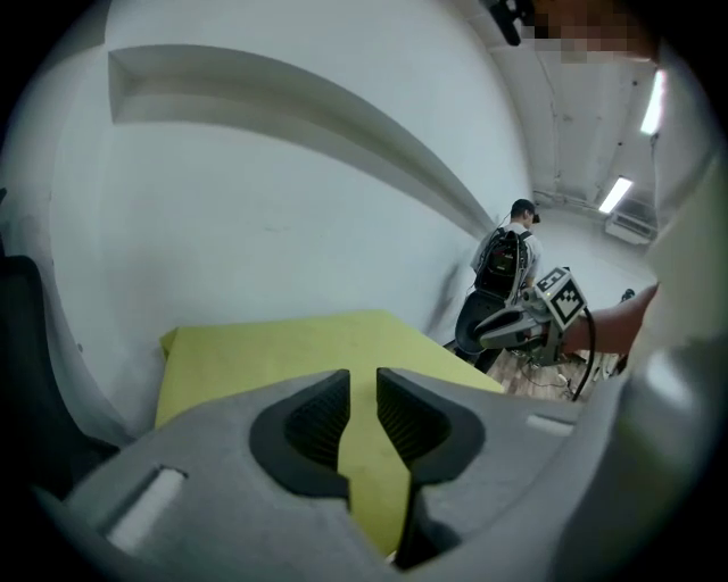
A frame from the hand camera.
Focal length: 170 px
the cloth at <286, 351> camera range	41.0 centimeters
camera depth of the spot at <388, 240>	78.5 centimeters
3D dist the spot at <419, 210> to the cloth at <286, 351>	86.7 centimeters
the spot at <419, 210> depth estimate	83.2 centimeters
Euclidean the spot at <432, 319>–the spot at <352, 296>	92.5 centimeters
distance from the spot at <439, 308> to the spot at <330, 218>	119.2 centimeters
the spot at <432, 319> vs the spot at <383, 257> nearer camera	the spot at <383, 257>
